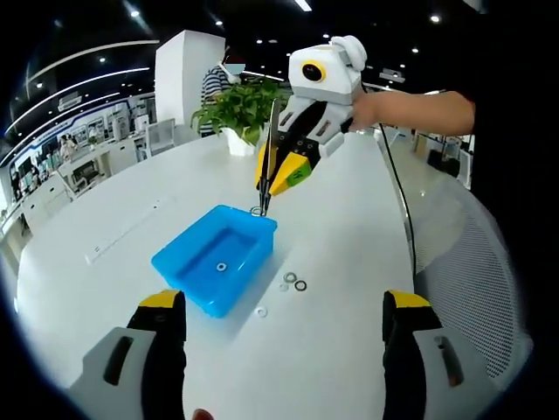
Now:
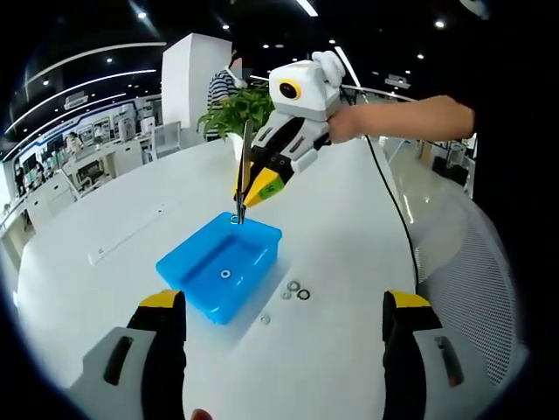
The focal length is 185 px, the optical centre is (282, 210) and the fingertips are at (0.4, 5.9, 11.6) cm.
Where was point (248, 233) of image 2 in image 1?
[243, 225]
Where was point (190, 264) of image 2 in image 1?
[186, 258]
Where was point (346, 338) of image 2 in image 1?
[345, 331]
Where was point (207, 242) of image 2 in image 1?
[202, 236]
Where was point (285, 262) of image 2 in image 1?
[281, 253]
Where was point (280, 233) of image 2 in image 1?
[275, 224]
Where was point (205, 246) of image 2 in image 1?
[200, 239]
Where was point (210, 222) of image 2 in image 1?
[205, 216]
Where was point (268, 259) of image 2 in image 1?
[264, 251]
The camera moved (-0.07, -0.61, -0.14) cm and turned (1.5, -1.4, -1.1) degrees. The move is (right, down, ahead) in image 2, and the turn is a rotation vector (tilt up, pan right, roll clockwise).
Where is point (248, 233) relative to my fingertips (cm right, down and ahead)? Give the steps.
Same point in image 1: (243, 225)
Lens distortion: small
Without the rotation = (243, 225) rotated by (-1.5, 1.4, 1.1) degrees = (247, 229)
Parallax in y = 229 - 233 = -4 px, too small to triangulate
Depth by eye ~ 31.7 cm
Right of the camera ~ -6.0 cm
Down from the camera ~ 4.0 cm
Offset = (right, down, depth) - fingertips = (-6.0, 4.0, 31.7) - (0.4, 5.9, 11.6) = (-6.4, -1.9, 20.1) cm
Between the fingers? no
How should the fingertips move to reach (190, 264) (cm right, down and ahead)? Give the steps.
Same point in image 1: (186, 258)
Lens distortion: too large to triangulate
Depth by eye ~ 26.2 cm
Right of the camera ~ -14.8 cm
Down from the camera ~ 8.8 cm
Offset = (right, down, depth) - fingertips = (-14.8, 8.8, 26.2) - (0.4, 5.9, 11.6) = (-15.2, 2.9, 14.6) cm
Between the fingers? no
